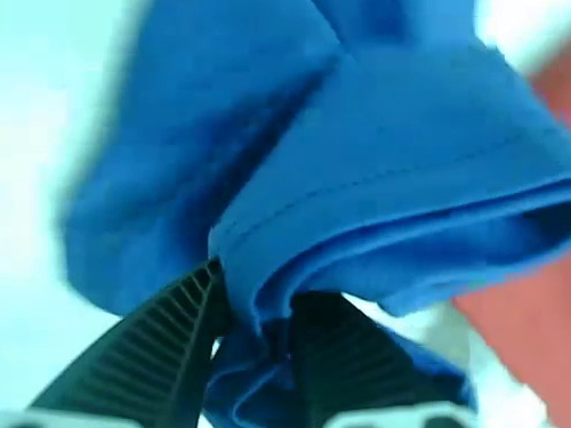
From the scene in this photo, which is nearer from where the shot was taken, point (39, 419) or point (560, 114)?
point (39, 419)

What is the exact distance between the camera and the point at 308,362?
0.096m

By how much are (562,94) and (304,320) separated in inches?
5.70

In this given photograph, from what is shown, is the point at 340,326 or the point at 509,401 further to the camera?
the point at 509,401

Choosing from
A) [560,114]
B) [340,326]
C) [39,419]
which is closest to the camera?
[39,419]

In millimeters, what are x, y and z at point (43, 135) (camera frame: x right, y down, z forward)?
(-96, -31, 202)

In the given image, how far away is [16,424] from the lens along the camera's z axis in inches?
2.89

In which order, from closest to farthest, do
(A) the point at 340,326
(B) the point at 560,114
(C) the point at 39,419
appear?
(C) the point at 39,419 → (A) the point at 340,326 → (B) the point at 560,114

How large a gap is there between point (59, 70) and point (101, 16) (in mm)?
26

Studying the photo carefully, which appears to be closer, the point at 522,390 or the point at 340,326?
the point at 340,326

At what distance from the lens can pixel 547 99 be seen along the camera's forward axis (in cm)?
19.3

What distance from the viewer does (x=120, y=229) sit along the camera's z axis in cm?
20.2

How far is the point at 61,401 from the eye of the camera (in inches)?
3.26

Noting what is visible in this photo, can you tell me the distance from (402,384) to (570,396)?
15.1 cm

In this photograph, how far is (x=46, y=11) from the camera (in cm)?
18.9

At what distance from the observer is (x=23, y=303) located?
0.729 ft

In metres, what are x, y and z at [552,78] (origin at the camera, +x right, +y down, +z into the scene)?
(0.102, -0.052, 0.199)

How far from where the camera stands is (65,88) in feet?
0.648

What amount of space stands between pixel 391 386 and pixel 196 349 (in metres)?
0.038

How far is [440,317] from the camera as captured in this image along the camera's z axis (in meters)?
0.239

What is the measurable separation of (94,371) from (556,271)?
0.167 metres

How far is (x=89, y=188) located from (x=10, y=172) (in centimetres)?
3.3

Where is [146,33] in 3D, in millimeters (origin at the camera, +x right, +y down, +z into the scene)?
(-51, -67, 188)
